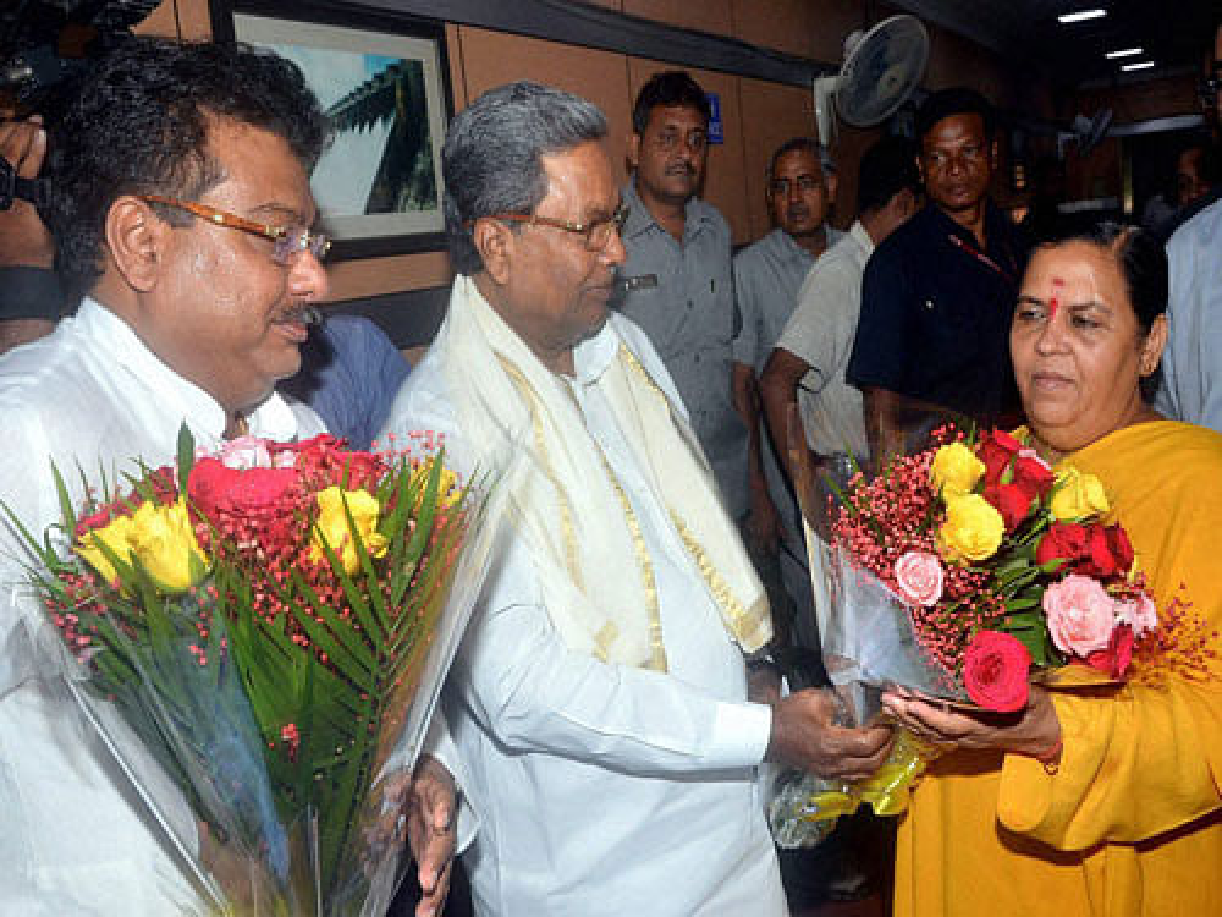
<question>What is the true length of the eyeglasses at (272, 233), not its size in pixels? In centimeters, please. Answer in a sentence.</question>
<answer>From one end to the other, the eyeglasses at (272, 233) is roughly 18 centimeters.</answer>
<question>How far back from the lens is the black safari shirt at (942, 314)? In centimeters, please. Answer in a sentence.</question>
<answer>The distance from the camera to the black safari shirt at (942, 314) is 236 centimeters.</answer>
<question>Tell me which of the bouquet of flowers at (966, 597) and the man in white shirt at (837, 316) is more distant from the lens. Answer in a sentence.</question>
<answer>Checking the bouquet of flowers at (966, 597) against the man in white shirt at (837, 316), the farther from the camera turns out to be the man in white shirt.</answer>
